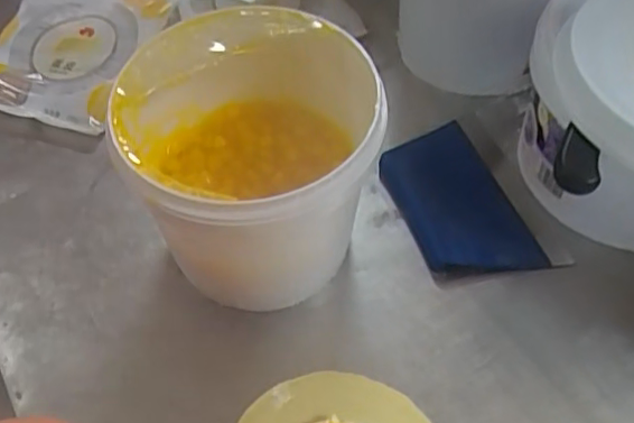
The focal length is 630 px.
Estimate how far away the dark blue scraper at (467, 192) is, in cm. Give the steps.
Opposite edges: (381, 155), (550, 267)
Actual span ≈ 18.8 cm
Apparent span = √((550 - 381)² + (267 - 155)²) = 203 px
Distance = focal length · actual span / apparent span = 630 · 18.8 / 203 = 58.3 cm
